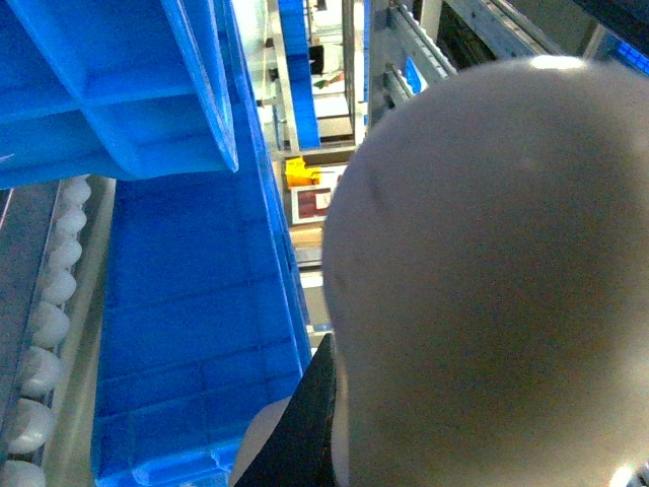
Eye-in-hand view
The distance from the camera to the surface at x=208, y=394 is 0.298 meters.
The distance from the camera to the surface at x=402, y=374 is 0.059 meters.
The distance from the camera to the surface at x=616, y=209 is 0.048 meters.
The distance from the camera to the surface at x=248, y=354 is 0.322 meters.
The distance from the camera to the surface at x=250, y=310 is 0.346 meters.
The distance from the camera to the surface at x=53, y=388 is 0.301 meters.
